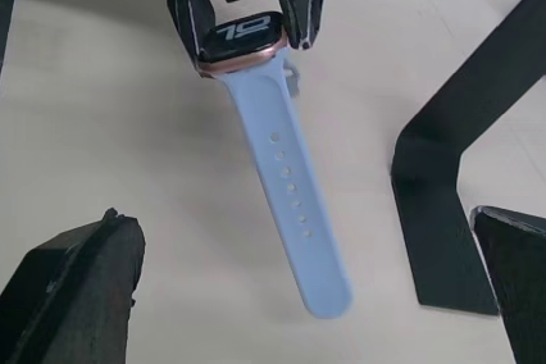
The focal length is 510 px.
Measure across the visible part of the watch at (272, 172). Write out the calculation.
True size ≈ 11.9 cm
Edges: (234, 22), (307, 309)
Apparent size = √((307 − 234)² + (309 − 22)²) = 296 px
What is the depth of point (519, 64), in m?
0.284
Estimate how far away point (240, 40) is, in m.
0.195
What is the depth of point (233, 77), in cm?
18.6
